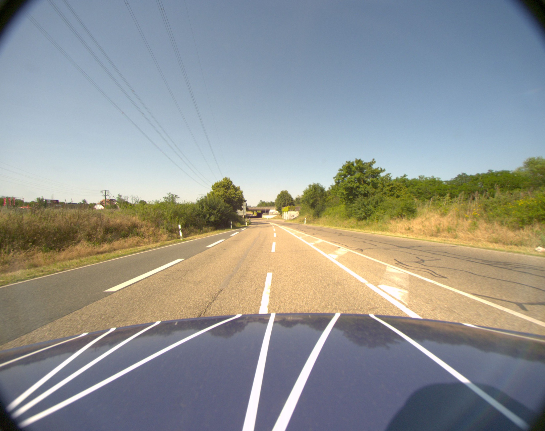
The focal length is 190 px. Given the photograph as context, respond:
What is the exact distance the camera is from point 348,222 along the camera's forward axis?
80.0 feet

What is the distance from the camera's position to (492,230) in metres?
10.1

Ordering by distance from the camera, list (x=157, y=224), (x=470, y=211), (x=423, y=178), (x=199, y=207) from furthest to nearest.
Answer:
(x=423, y=178), (x=199, y=207), (x=157, y=224), (x=470, y=211)

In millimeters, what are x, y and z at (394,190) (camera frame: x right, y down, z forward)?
(25169, -5663, 39834)

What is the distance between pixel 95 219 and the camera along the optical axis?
469 inches

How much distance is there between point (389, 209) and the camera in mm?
19328

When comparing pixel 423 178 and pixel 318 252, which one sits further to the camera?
pixel 423 178

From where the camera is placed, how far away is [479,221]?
1106cm

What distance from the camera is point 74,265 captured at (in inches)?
307

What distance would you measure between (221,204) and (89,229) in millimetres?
14214

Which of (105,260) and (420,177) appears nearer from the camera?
(105,260)

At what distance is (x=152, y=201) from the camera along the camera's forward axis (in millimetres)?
18997

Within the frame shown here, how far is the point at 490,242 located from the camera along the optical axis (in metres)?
9.35

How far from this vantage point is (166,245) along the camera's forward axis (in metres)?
11.9

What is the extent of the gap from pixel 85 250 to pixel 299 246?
10.6 m

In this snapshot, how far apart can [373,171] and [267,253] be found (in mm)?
20340

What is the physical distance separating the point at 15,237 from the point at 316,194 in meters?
41.0

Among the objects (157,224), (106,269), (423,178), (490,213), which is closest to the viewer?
(106,269)

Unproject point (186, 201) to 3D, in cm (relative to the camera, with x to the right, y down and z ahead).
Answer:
(-1066, -193, 2335)

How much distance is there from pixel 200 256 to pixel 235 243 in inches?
148

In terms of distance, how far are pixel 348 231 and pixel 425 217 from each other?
581 centimetres

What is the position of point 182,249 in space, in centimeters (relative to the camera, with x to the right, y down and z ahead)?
(-509, 175, 1067)

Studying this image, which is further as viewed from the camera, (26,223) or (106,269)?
(26,223)
